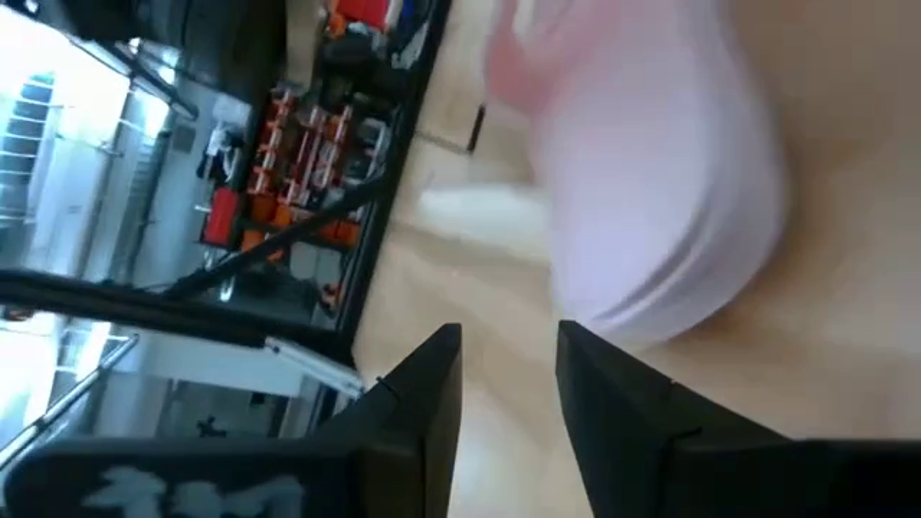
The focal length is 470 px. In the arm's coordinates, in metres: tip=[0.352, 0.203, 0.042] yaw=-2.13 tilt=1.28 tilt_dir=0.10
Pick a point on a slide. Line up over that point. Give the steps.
Slide: at (649, 187)
Where the gripper would land: (687, 370)
Offset right in the image ~ 0.021 m, after correcting for the viewing angle (in raw pixels, the point is left of the landing spot)
Offset up in the image ~ 0.042 m
Image right, in the arm's axes = (cos(yaw), sin(yaw)) = (cos(-2.13), sin(-2.13)) = (-0.531, -0.848)
Image up, in the arm's axes = (-sin(yaw), cos(yaw)) = (0.848, -0.531)
Move = offset right * image right + offset up * image up = 0.021 * (-0.531, -0.848) + 0.042 * (0.848, -0.531) = (0.024, -0.040) m
Goal = tip + move = (0.352, 0.203) + (0.024, -0.040) = (0.376, 0.163) m
Distance to move = sqrt(0.024**2 + (-0.040)**2) = 0.047 m
Lined up before moving (within 0.02 m)? 0.047 >= 0.02, so no
